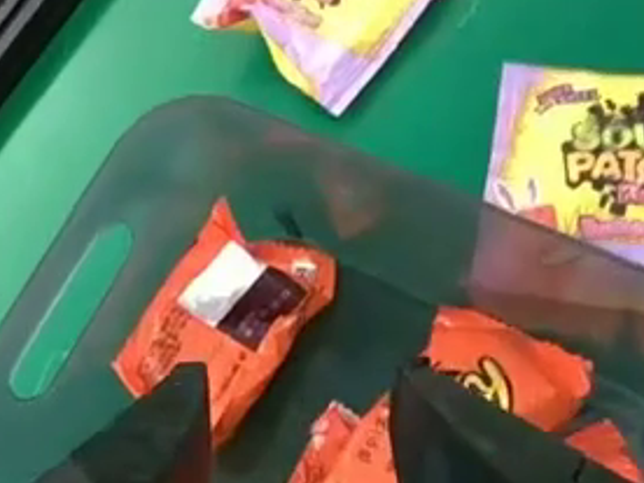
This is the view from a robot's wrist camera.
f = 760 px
### what's the gap in depth from point 570,362 to point 17,24
I need it in metres. No need to be exact. Return JSON.
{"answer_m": 0.11}

### When you look at this photo, can you tell me which of the two, point 584,190 or point 134,185, is positioned farther away from the camera that took it? Return JSON.
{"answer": "point 584,190"}

### Give me the range from the camera to point 201,264. I need it in metres. No need to be exact. Return JSON.
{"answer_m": 0.24}

### When you look at this picture and think about how far things are from the camera, which would you say is nearer, point 262,180 or point 73,36? Return JSON.
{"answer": "point 262,180"}

